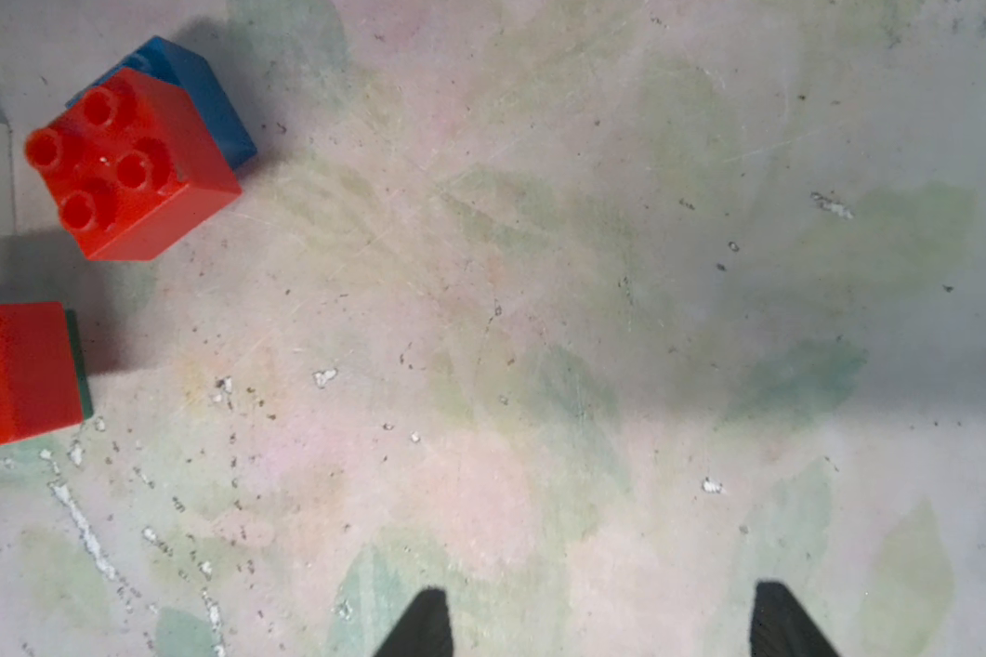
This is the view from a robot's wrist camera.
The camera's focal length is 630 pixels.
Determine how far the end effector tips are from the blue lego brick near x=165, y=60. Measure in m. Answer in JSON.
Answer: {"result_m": 0.166}
